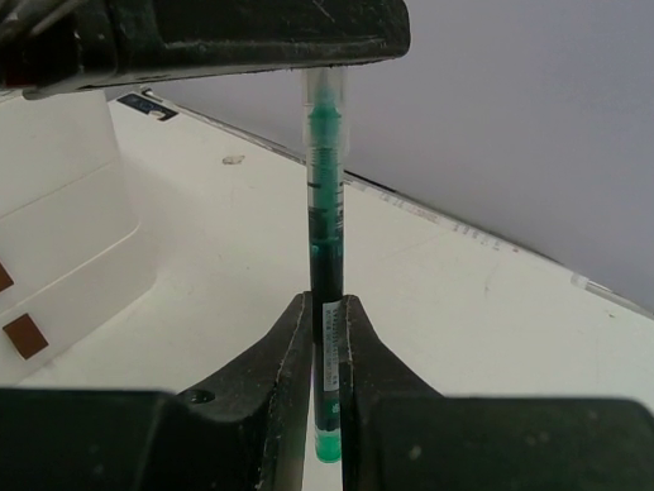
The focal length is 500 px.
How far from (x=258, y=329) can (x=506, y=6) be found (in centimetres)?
39.6

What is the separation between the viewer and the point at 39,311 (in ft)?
1.36

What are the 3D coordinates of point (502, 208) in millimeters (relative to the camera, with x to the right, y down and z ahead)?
(217, -46, 603)

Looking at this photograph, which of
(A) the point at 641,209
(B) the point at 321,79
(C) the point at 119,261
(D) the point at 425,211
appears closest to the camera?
(B) the point at 321,79

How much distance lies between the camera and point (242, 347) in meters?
0.47

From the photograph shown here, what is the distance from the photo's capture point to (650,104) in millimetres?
446

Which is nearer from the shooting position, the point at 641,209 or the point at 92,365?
the point at 92,365

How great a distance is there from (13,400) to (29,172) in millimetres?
388

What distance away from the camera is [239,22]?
8.2 cm

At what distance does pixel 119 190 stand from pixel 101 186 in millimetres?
19

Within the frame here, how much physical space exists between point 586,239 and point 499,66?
22.2 centimetres

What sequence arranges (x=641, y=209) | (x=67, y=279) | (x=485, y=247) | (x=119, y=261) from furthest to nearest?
(x=485, y=247) > (x=641, y=209) > (x=119, y=261) > (x=67, y=279)

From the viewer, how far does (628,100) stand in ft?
1.50

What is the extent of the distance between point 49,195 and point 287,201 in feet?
0.97

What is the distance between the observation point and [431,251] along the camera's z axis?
0.58 metres

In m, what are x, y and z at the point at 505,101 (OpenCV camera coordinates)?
(0.193, -0.155, 0.529)

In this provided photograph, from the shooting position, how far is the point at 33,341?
0.42 metres

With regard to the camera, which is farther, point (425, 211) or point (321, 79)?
point (425, 211)

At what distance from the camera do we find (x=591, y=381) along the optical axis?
45.1 centimetres

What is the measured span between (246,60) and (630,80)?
484mm

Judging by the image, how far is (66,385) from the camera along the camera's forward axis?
17.00 inches

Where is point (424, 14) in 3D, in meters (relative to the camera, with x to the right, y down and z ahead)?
(0.105, -0.249, 0.531)

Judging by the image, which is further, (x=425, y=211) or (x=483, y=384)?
(x=425, y=211)
